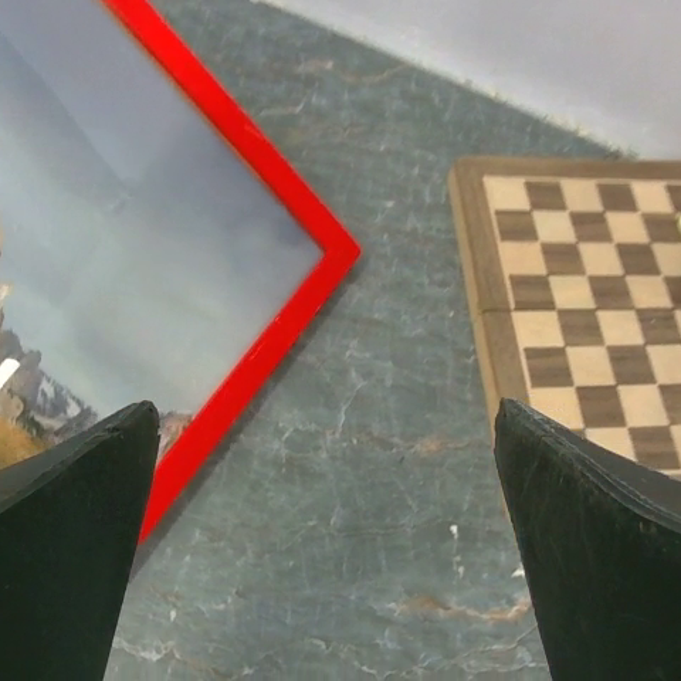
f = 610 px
> What forward advance puts the fingertips level with the board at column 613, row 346? Answer in a sentence.
Ignoring sideways offset, the board is ahead of the fingertips along the tool axis by 19.0 cm.
> Must the end effector translate rightward to align with the board?
yes
